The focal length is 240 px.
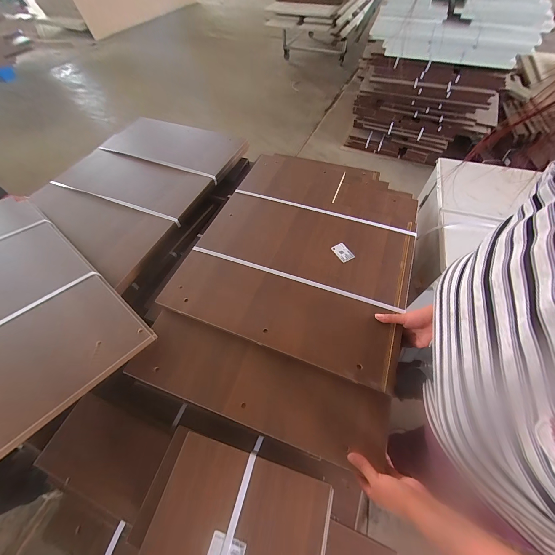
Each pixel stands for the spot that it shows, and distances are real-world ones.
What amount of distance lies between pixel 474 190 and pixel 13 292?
5.030ft

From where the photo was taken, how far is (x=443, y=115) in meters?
1.72

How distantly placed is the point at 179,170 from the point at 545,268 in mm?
1069

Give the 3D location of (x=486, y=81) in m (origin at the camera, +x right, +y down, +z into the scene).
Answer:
(1.351, -1.264, 1.578)

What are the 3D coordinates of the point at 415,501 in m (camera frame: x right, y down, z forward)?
(0.216, 0.350, 0.383)

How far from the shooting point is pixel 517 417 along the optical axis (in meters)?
0.19

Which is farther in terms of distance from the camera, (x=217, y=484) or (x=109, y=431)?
(x=109, y=431)

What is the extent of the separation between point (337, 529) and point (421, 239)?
79.5cm

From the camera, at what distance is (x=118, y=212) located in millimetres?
857

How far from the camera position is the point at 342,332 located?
58.5cm

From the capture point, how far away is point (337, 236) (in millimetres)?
742

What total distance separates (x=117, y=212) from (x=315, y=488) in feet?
3.19

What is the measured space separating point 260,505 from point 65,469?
17.76 inches

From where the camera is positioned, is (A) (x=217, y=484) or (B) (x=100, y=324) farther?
(B) (x=100, y=324)

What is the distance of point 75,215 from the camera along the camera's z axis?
2.799 ft

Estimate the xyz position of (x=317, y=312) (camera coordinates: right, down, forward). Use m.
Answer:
(0.101, 0.088, 0.614)

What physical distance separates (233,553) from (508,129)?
8.493 feet

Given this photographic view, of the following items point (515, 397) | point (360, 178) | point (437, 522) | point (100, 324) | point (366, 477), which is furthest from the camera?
point (360, 178)

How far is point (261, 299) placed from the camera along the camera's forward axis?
63.0 centimetres

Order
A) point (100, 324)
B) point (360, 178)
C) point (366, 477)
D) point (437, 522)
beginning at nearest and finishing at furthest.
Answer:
point (437, 522)
point (366, 477)
point (100, 324)
point (360, 178)

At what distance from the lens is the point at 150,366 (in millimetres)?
578

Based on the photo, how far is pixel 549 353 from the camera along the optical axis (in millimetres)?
184

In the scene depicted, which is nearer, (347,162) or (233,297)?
(233,297)
